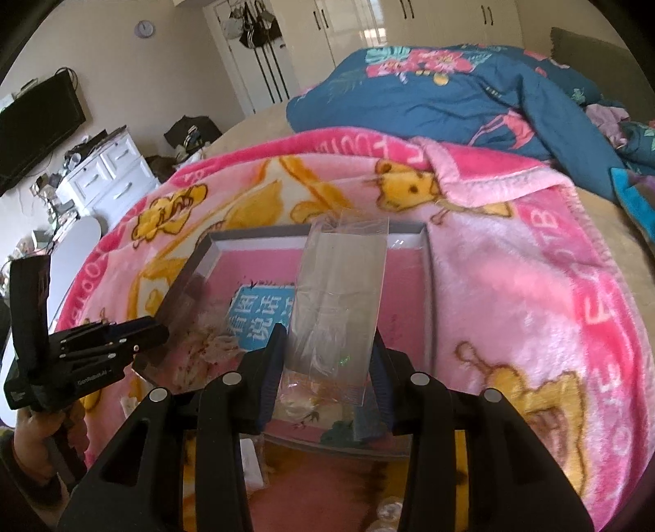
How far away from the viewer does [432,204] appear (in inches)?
12.20

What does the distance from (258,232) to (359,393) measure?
0.268 metres

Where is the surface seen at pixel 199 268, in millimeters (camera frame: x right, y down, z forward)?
(-180, -1, 329)

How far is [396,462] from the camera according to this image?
5.70 inches

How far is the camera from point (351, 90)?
41.7cm

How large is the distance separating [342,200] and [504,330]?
280mm

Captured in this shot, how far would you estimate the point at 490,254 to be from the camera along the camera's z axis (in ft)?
0.743

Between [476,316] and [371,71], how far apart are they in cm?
48.9

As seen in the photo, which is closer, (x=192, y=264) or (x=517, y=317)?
(x=517, y=317)

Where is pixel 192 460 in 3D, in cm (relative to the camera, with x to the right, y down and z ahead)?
(-11.6, 16.6, 14.7)

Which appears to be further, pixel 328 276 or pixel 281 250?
pixel 281 250

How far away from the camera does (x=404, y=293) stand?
24.3 centimetres

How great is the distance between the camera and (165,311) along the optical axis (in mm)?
271

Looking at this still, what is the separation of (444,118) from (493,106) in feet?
0.384

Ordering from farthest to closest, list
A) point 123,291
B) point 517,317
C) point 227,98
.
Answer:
point 227,98 → point 123,291 → point 517,317

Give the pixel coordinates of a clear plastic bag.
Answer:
(339, 294)

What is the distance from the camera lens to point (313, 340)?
0.101 m

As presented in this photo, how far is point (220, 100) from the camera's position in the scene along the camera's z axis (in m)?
2.290
